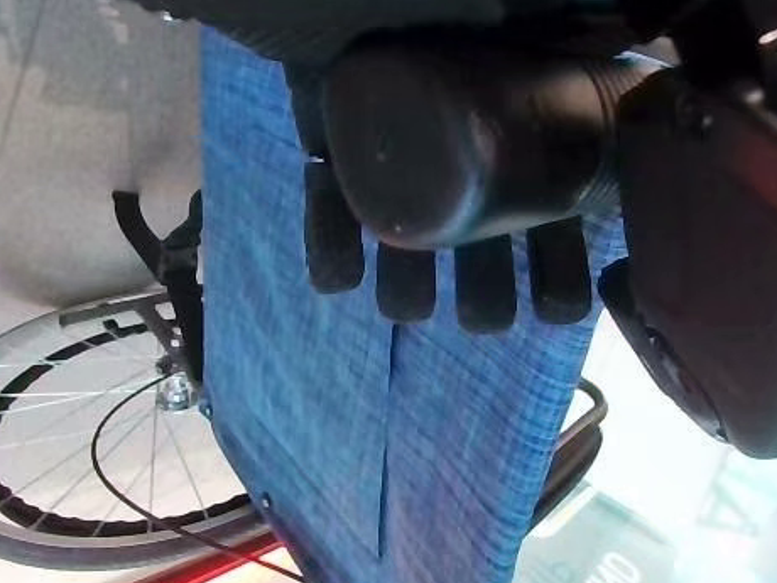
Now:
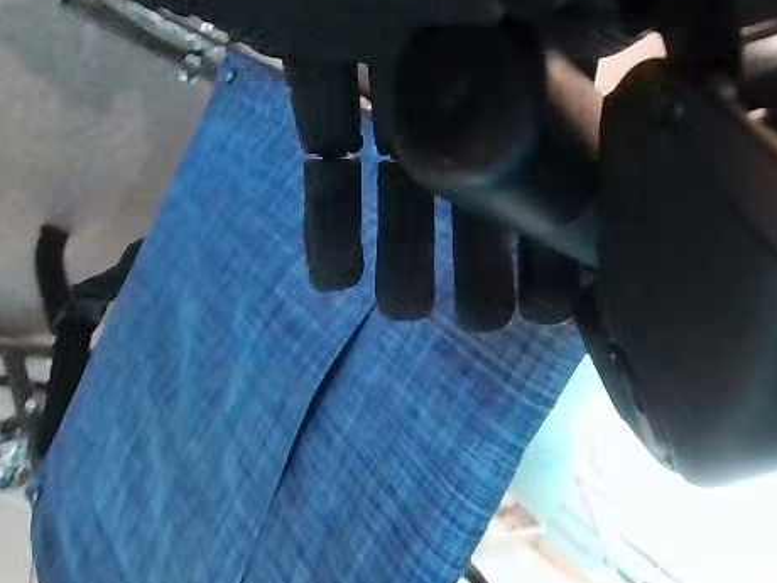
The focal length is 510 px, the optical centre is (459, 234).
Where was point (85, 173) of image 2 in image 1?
[127, 135]
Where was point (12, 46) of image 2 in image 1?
[5, 35]
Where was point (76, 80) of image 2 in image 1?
[77, 47]
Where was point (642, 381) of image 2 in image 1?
on the gripper
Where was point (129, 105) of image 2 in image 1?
[135, 56]
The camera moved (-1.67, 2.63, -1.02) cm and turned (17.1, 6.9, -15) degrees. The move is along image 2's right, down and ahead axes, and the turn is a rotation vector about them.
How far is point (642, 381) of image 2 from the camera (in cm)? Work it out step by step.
Match in image 1: it moves with the camera, so can't triangulate
Depth ≈ 8.0 cm
